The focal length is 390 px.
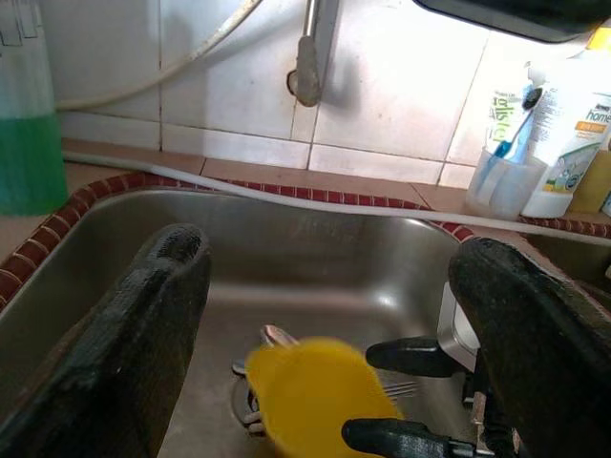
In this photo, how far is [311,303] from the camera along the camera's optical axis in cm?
50.3

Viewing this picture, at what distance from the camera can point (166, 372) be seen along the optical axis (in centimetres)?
7.2

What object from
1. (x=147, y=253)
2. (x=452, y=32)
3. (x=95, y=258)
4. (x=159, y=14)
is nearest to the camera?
(x=147, y=253)

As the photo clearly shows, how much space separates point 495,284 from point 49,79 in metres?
0.344

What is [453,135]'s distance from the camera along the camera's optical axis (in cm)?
52.2

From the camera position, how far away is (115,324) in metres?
0.061

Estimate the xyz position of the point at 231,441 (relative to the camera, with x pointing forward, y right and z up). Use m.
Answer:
(0.345, -0.069, -0.191)

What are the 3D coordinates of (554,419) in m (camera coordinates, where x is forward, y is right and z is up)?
(0.065, 0.042, -0.033)

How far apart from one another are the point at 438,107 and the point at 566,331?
0.488 metres

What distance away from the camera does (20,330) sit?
253 millimetres

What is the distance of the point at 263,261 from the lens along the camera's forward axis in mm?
476

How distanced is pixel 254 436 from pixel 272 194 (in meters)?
0.248

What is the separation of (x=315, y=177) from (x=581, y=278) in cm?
40.8

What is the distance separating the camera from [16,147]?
11.28 inches

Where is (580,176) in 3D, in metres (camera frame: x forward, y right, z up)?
(0.490, 0.352, 0.069)

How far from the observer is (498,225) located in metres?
0.450

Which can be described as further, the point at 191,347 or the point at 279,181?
the point at 279,181

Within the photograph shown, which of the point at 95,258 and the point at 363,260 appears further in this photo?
the point at 363,260

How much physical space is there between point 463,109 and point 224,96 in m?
0.309

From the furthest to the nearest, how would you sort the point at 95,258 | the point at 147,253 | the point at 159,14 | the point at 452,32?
1. the point at 452,32
2. the point at 159,14
3. the point at 95,258
4. the point at 147,253

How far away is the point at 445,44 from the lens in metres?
0.463

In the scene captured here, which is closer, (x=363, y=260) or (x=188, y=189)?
(x=188, y=189)

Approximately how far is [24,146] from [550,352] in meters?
0.350
